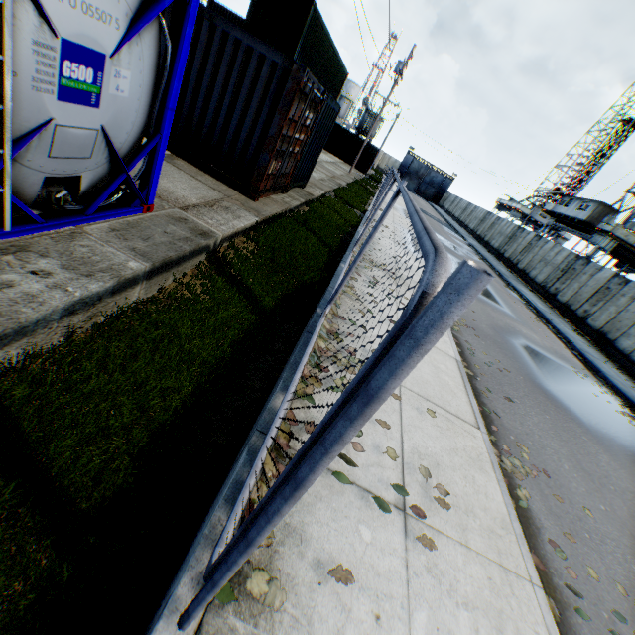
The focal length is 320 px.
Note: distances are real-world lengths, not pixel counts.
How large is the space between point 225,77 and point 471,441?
8554 mm

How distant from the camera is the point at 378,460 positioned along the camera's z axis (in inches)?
125

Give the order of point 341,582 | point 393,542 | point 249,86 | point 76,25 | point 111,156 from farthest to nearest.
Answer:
point 249,86 > point 111,156 > point 76,25 > point 393,542 > point 341,582

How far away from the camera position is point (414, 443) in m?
3.64

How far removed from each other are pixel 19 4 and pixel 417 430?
5.25 m

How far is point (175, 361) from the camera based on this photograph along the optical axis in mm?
3850

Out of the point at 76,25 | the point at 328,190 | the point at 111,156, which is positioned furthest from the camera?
the point at 328,190

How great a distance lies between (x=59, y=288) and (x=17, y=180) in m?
1.18

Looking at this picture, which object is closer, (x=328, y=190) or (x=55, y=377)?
(x=55, y=377)

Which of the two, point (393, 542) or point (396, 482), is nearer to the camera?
point (393, 542)

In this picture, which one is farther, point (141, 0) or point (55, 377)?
point (141, 0)

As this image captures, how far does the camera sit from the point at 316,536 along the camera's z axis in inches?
91.0

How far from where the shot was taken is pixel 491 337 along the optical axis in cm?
928

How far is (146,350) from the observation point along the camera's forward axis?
12.2ft

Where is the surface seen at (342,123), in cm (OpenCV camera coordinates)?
(617, -4731, 7744)

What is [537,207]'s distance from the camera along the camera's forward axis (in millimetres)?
52719

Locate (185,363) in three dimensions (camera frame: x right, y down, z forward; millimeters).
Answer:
(-1630, 568, 3906)

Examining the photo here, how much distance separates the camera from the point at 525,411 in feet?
20.7

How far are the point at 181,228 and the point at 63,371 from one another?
2823mm

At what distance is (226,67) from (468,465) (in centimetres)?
876

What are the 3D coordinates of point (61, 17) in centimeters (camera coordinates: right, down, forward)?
(-210, -246, 260)

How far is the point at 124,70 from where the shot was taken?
337cm

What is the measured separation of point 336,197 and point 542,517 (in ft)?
46.2
